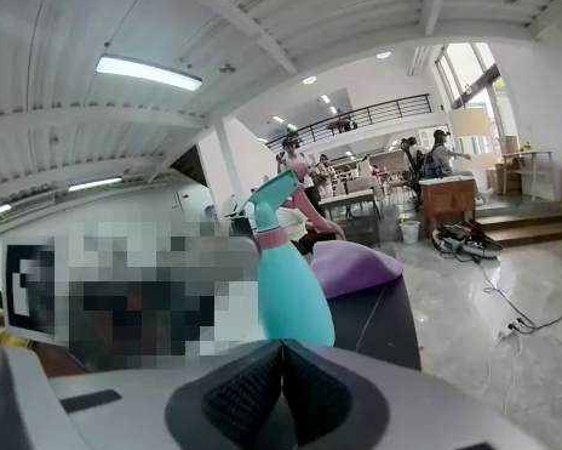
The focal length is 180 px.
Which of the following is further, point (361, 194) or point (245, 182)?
point (245, 182)

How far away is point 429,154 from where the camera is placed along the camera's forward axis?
2.094 metres

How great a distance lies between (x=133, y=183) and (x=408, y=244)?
20.382 ft

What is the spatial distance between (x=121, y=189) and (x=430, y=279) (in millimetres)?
6287

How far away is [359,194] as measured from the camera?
2.288 meters

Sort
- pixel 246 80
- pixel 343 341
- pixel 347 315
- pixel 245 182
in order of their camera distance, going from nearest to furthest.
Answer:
pixel 343 341
pixel 347 315
pixel 246 80
pixel 245 182

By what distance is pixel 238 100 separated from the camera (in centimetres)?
274.0

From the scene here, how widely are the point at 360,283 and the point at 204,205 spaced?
6.073 m

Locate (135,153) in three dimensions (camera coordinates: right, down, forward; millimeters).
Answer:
(-3087, -1608, 3228)

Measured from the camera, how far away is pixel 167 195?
4.911m

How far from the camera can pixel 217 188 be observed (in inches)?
153.34

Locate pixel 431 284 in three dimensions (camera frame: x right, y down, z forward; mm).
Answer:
(1303, 476, 1250)

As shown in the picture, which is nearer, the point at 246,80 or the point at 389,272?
the point at 389,272

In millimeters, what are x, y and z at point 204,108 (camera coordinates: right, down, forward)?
(-1330, -2068, 2852)

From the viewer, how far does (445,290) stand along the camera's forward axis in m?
1.119

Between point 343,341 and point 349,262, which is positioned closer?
point 343,341

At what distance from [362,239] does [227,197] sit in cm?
297.0

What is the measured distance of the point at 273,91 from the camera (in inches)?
101.66

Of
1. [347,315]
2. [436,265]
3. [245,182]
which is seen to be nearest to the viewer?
[347,315]

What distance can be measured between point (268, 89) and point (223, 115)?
92.6cm

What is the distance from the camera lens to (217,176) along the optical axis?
3.915 m

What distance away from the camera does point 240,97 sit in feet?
8.884

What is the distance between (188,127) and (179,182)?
108.27 inches
